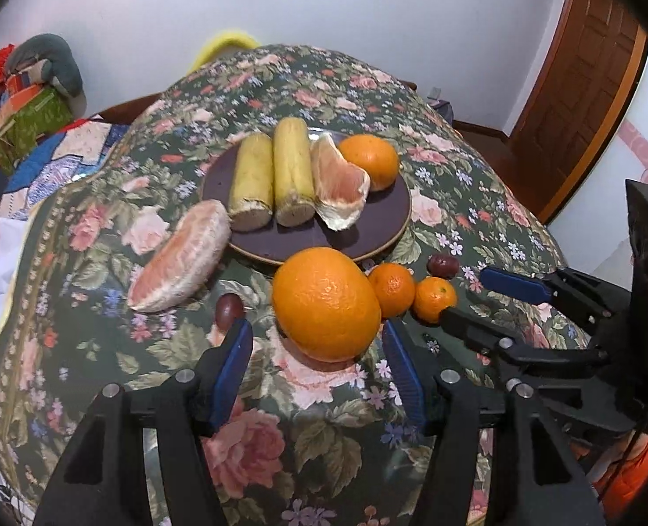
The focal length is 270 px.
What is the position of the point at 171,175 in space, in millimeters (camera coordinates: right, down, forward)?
(-159, -91, 239)

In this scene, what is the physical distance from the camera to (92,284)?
15.2 cm

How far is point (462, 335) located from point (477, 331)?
0.013m

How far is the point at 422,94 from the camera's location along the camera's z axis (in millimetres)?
1417

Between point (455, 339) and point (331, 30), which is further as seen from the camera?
point (331, 30)

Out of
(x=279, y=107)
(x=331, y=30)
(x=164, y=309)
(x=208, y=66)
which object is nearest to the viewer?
(x=164, y=309)

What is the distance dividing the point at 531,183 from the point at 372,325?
211.4 centimetres

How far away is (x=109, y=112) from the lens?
0.566 meters

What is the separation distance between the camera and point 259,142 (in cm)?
23.1

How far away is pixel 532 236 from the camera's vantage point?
29.0 cm

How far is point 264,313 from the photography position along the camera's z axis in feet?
0.574

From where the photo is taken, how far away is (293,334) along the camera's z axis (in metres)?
0.134

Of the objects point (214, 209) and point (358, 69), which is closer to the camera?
point (214, 209)

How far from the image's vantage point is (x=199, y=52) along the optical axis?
0.926m

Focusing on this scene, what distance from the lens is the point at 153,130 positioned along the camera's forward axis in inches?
13.76

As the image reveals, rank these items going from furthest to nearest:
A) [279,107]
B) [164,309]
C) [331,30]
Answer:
1. [331,30]
2. [279,107]
3. [164,309]

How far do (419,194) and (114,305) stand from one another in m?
0.293

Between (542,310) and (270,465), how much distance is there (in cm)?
29.3

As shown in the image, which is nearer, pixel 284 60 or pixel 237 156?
pixel 237 156

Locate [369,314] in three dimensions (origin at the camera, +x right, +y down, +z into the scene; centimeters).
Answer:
(2.3, 2.6, 13.3)

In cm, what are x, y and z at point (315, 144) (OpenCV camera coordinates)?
(-0.8, -11.3, 23.9)

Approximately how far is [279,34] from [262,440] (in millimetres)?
1494

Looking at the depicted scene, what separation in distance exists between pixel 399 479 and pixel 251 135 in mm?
301
